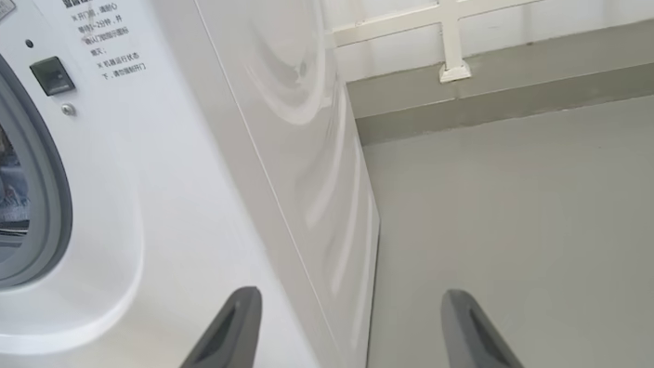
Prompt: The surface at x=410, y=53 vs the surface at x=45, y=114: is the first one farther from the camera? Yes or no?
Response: yes

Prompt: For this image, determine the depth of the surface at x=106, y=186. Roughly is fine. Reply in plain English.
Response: About 13 inches.

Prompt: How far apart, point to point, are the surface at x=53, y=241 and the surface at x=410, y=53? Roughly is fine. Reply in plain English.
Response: I get 34 inches.

